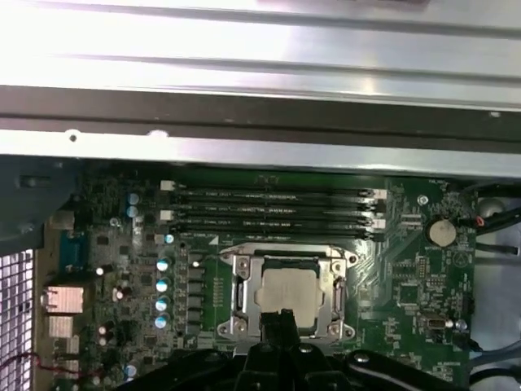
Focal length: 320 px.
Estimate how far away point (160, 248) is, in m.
0.236
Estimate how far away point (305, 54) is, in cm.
26.1
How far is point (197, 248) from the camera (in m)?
0.237
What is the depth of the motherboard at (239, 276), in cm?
23.3
